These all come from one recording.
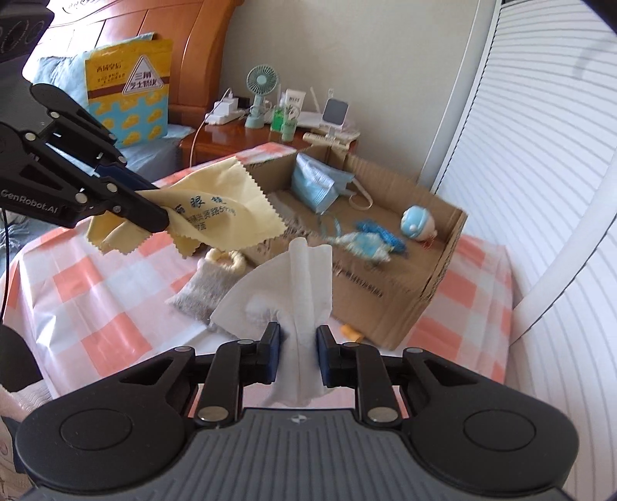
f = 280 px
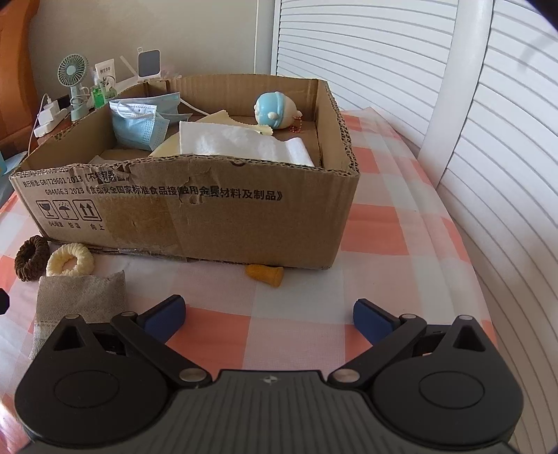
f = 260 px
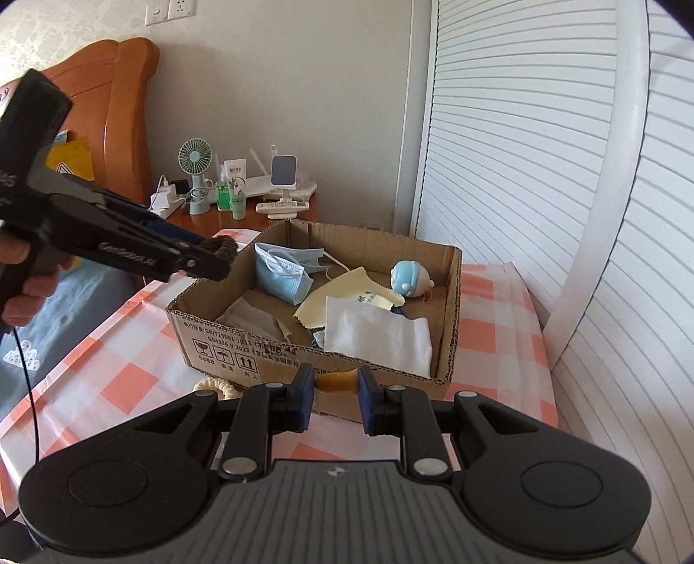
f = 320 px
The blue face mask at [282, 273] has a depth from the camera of 36.3 cm.
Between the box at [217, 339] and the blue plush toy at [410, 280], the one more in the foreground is the box.
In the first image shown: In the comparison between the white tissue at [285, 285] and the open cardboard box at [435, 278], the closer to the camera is the white tissue.
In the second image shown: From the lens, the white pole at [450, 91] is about 22.2 cm away.
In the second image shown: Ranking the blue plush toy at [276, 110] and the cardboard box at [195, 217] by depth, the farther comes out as the blue plush toy.
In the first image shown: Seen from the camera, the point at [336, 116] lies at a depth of 74.7 cm.
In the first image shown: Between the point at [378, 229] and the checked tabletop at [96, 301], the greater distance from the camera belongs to the point at [378, 229].
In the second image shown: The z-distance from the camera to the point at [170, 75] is 68.0 cm.
